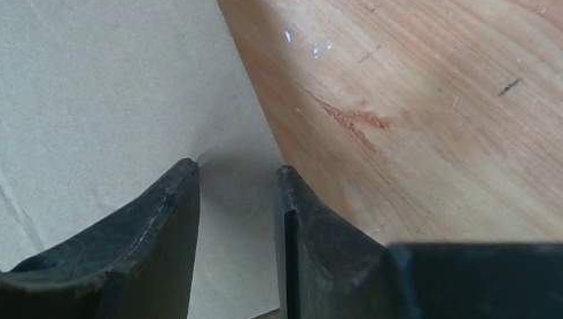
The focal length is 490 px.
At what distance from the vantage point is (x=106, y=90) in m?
0.16

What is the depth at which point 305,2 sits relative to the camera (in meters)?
0.16

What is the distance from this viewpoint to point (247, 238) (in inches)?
6.51

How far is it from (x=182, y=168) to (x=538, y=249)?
0.11 metres

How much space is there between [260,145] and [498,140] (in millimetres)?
73

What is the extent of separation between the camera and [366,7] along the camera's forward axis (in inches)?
6.01

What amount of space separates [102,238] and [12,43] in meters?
0.10

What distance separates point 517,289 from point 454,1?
0.13 m

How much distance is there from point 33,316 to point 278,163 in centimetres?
11.5

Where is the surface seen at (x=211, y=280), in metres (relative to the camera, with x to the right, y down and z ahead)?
(-0.024, 0.040, 0.168)

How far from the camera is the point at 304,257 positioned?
7.9 centimetres

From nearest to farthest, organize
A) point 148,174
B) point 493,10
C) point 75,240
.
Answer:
point 75,240 → point 493,10 → point 148,174

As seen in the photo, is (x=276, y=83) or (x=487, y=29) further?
(x=276, y=83)

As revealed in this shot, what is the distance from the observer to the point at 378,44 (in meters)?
0.15

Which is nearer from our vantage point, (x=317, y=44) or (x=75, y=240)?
(x=75, y=240)

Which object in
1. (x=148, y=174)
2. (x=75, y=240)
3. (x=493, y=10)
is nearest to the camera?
(x=75, y=240)

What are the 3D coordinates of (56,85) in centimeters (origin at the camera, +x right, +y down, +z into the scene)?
(-7.5, -2.4, 15.8)

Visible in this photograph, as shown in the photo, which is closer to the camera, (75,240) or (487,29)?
(75,240)

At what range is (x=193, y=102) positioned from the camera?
0.16 meters

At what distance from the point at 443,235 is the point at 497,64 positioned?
5.8 centimetres

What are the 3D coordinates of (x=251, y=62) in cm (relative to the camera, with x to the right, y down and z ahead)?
(-1.1, -3.4, 17.0)

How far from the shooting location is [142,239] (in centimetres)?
8.7

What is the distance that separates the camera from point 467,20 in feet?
0.48
